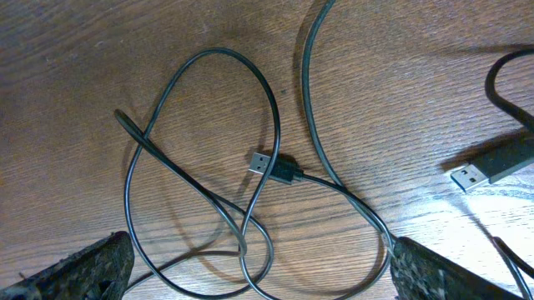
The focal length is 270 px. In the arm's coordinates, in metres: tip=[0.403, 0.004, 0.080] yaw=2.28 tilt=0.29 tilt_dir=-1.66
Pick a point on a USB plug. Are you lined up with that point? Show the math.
USB plug: pixel (265, 162)
Where the gripper would land: (290, 177)
Gap right in the image ≈ -0.016 m
Gap up in the image ≈ 0.009 m
Image right, in the arm's axes = (cos(yaw), sin(yaw)) = (cos(2.28), sin(2.28)) = (-0.651, 0.759)
Image up, in the arm's axes = (-sin(yaw), cos(yaw)) = (-0.759, -0.651)
Move = gap right · image right + gap up · image up = -0.016 · (-0.651, 0.759) + 0.009 · (-0.759, -0.651) = (0.004, -0.018) m
New position = tip + move = (0.403, 0.004) + (0.004, -0.018) = (0.407, -0.014) m
Distance to move = √(0.004² + (-0.018)²) = 0.018 m
Lined up (within 0.02 m)? 0.018 < 0.02, so yes
